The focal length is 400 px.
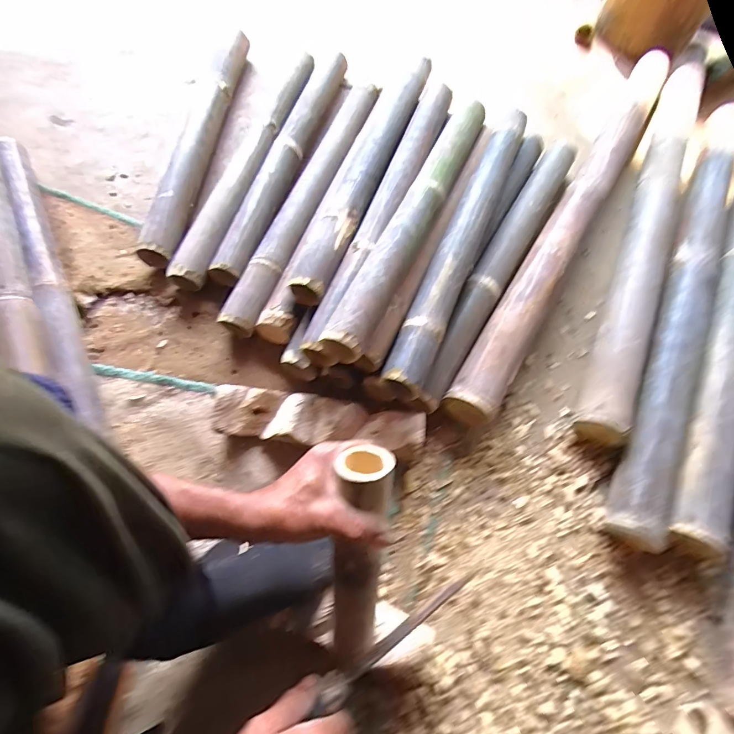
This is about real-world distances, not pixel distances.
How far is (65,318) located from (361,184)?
0.520 m

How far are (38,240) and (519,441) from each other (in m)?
0.851

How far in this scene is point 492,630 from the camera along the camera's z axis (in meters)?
0.528

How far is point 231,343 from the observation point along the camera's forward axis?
0.685m

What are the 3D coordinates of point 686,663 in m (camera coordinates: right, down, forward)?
(0.412, 0.383, 0.519)

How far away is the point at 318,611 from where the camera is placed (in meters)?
0.477

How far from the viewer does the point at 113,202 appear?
2.539ft

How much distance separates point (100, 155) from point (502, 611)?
1.079 metres

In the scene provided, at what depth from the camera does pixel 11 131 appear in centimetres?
83.3

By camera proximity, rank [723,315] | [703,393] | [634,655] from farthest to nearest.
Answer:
1. [723,315]
2. [703,393]
3. [634,655]

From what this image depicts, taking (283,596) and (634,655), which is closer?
(283,596)

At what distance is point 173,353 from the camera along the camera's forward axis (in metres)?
0.662

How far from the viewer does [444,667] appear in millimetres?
508

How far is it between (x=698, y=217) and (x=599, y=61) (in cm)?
63.0

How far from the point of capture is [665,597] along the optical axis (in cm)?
55.3

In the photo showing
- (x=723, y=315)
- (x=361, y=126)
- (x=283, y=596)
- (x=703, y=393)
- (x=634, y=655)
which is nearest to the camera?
(x=283, y=596)

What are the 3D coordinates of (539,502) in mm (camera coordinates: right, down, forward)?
(256, 201, 596)

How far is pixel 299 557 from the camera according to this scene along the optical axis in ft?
1.579

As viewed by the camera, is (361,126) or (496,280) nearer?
(496,280)

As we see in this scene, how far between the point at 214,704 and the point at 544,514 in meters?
0.494

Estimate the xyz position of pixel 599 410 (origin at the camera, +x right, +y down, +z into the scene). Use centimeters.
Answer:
(34.2, 6.5, 59.2)

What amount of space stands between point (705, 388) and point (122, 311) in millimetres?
946
